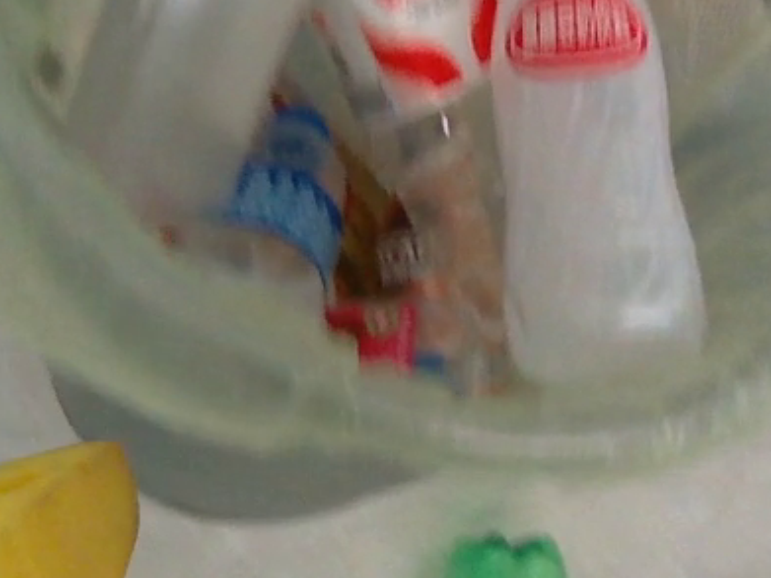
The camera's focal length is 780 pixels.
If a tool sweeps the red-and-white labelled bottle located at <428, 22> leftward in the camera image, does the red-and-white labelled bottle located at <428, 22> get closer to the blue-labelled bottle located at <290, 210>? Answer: Yes
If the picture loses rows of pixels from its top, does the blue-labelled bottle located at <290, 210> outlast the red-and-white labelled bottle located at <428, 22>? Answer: Yes
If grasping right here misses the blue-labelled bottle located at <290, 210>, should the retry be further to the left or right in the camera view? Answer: Left
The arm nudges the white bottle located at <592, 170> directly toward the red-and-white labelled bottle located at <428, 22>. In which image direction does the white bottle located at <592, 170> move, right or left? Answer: Left
